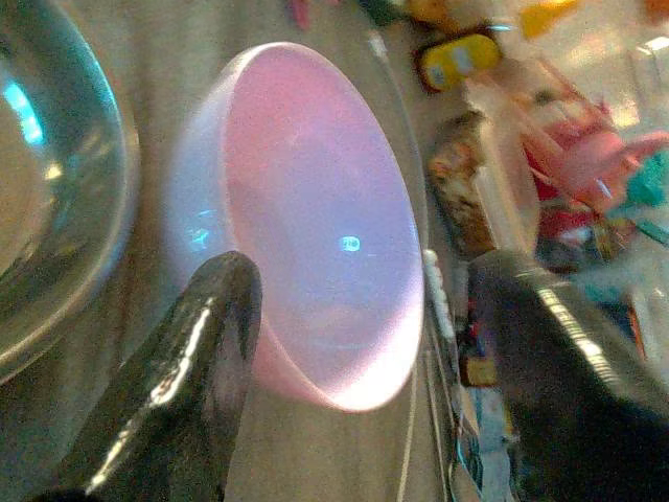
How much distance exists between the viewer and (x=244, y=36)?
8.55 inches

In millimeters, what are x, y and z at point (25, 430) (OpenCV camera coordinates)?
(-80, 49, 110)

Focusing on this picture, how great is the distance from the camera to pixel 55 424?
116 millimetres

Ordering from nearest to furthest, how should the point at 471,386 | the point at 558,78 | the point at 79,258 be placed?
the point at 79,258, the point at 471,386, the point at 558,78

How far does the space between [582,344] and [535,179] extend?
44.4 centimetres

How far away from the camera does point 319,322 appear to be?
0.682 feet

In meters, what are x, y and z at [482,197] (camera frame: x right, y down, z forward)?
(0.130, -0.039, 0.361)

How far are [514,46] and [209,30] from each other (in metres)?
0.33

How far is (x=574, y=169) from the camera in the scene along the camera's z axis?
0.43 meters

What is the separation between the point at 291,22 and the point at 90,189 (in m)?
0.19

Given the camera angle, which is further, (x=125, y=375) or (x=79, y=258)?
(x=79, y=258)

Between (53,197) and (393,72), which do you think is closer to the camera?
(53,197)

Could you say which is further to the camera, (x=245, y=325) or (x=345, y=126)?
(x=345, y=126)

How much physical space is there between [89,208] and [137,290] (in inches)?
1.35

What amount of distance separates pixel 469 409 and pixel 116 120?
34.0cm

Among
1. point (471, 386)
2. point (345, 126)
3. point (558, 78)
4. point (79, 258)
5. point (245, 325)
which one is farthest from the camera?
point (558, 78)

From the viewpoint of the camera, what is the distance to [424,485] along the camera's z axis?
11.15 inches

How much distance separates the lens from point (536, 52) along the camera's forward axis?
0.41 metres

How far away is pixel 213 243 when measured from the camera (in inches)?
4.72

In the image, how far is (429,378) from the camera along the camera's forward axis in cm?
31.8

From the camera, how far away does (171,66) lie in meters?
0.17

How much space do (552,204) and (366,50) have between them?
10.81 inches

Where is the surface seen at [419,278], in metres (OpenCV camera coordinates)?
(0.047, 0.019, 0.223)
